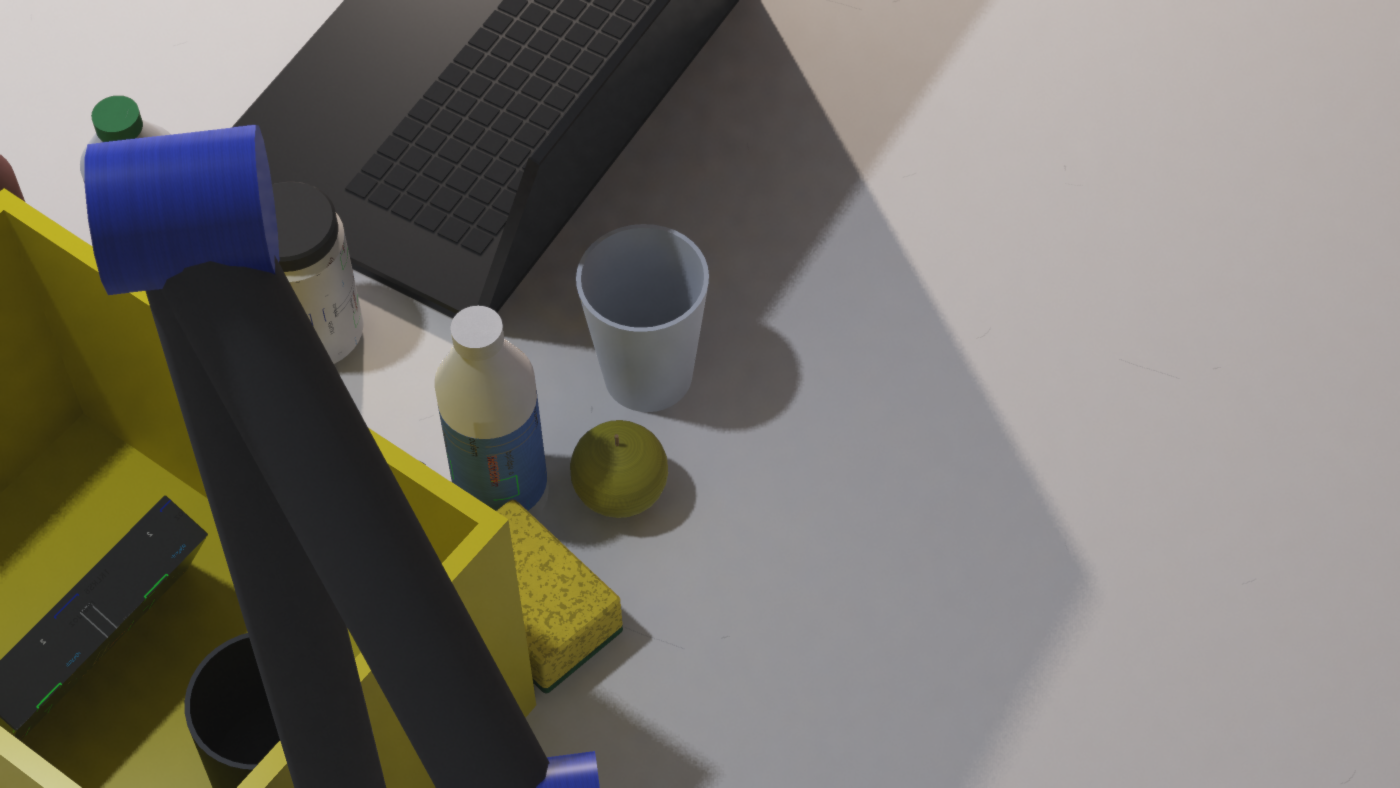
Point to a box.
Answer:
(95, 615)

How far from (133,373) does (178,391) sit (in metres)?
0.625

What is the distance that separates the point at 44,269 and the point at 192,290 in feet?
2.250

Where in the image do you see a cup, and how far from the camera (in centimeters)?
(642, 296), 168.2 centimeters

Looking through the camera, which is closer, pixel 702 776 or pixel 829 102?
pixel 702 776

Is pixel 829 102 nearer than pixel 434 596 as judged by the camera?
No

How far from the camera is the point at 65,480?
5.455 ft

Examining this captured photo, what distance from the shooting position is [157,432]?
162.2cm

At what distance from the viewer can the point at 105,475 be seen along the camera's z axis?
1664 millimetres

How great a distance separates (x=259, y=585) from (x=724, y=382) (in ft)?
2.242

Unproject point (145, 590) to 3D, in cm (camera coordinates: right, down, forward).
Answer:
(-32.5, 11.5, 152.4)

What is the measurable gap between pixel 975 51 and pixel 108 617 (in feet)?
2.429

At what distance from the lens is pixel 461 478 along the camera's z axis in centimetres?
159.9

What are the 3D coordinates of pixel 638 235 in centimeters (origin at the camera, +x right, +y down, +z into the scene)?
(-3.9, -10.0, 163.9)

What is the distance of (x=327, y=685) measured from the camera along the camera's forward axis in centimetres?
111.6

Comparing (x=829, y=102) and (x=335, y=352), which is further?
(x=829, y=102)

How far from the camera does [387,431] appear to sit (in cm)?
168.3

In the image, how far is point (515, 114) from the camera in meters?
1.812

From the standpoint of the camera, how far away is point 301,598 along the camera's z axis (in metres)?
1.062
